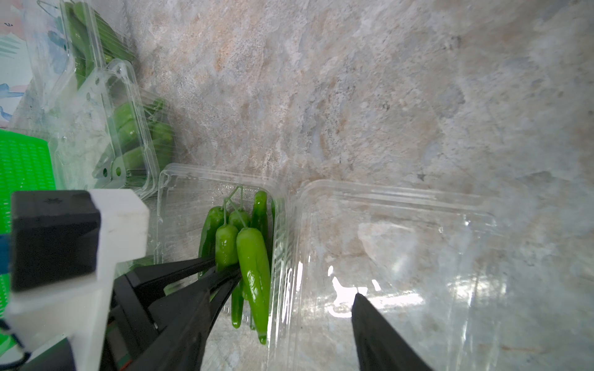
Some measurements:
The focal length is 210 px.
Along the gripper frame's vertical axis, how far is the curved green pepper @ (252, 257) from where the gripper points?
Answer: 1.6 in down
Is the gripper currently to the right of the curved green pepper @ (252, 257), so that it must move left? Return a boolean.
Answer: true
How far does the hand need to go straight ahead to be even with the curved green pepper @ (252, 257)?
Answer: 2.7 in
